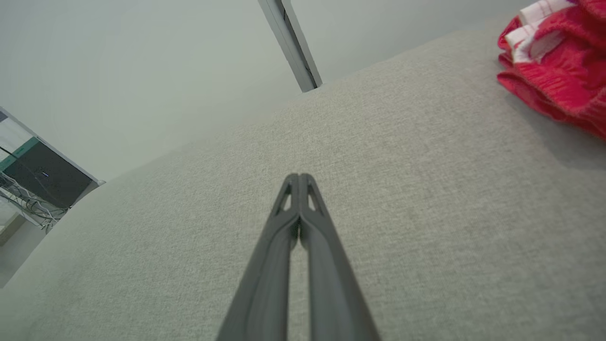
- whats closer to the camera the spot at x=248, y=86 or the spot at x=333, y=15
- The spot at x=333, y=15
- Check whether the distance from the camera to the spot at x=239, y=64 is below 46 centimetres.
- No
- Looking at this photo, is the spot at x=90, y=205 or the spot at x=360, y=19 farther from where the picture was taken?
- The spot at x=360, y=19
- the depth at the spot at x=501, y=157 in cm?
- ~14.9 centimetres
- Would the spot at x=203, y=26 be more than 93 centimetres from the camera in this shot?
- No
- how far is it the spot at x=239, y=64 to the spot at x=333, y=15
In cm, please.
- ~26.8 centimetres
- Report the point-to-point distance between the spot at x=360, y=19 and the spot at x=203, y=26. In cm, please.
- ~38.3 centimetres
